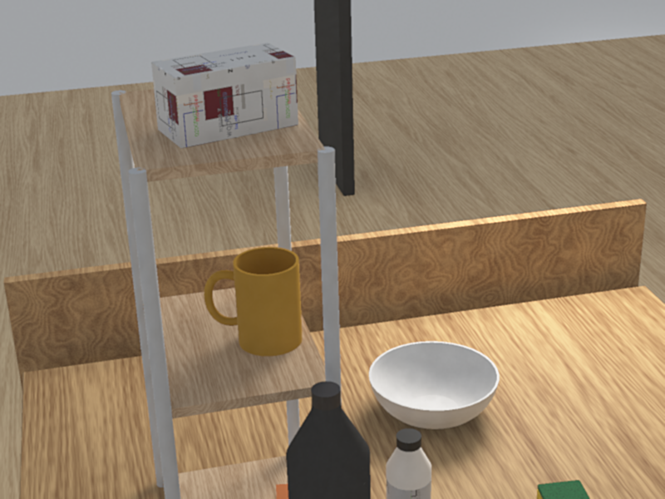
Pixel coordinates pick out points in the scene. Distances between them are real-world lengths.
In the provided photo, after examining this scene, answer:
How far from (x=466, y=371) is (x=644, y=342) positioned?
32.8 cm

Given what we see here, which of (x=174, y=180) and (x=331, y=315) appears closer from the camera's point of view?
(x=331, y=315)

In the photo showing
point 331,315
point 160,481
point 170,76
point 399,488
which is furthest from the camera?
point 160,481

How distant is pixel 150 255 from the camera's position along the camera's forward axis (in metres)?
1.087

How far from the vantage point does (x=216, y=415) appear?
165.6 centimetres

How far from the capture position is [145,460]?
1.561 m

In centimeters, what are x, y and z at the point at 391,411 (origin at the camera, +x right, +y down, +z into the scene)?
(8.2, 22.7, 158.1)

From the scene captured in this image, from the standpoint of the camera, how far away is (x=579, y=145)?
474.9 cm

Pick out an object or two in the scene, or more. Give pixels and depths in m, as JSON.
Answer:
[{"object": "box", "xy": [225, 94], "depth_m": 1.106}, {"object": "mug", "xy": [263, 300], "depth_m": 1.231}]

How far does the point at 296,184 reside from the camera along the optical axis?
445.1 centimetres

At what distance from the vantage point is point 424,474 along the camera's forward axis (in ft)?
4.410

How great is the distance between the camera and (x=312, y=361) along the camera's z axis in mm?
1250

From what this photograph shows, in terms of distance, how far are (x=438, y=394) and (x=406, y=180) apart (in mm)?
2823

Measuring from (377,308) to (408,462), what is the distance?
0.612m

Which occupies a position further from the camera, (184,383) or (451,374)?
(451,374)

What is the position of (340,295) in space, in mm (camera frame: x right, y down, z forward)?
(13, 78, 1904)

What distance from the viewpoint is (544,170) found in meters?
4.506

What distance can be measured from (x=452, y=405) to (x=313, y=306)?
13.72 inches
